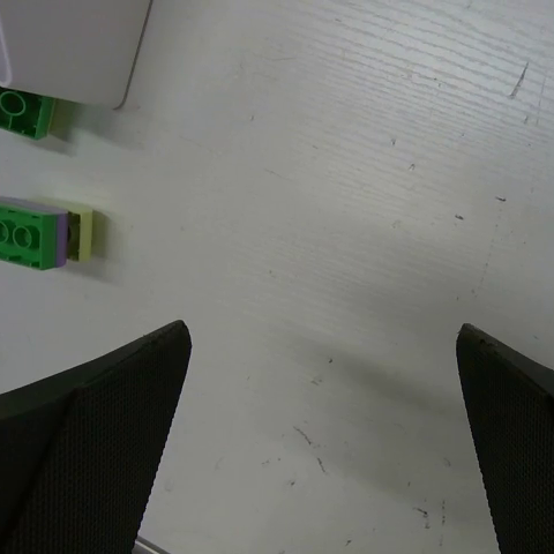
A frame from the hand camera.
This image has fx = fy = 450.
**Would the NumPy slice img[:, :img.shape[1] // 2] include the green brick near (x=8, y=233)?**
Yes.

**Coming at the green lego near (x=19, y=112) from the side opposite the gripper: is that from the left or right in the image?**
Left.

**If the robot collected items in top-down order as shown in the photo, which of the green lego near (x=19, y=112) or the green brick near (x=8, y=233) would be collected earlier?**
The green lego.

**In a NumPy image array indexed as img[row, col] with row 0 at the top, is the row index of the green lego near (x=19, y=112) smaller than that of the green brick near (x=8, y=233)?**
Yes.

